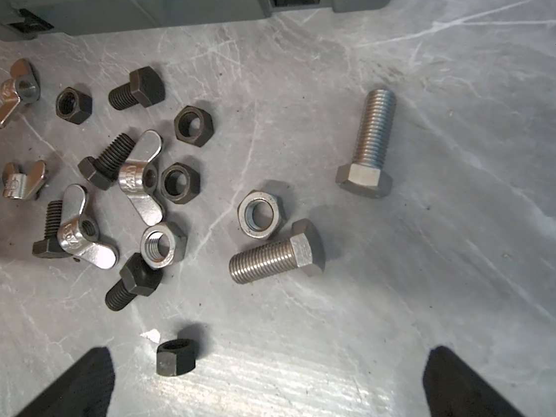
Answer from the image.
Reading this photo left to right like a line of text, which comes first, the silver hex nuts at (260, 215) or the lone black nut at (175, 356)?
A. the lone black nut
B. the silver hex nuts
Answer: A
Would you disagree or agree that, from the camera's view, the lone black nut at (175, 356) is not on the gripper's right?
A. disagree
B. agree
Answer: B
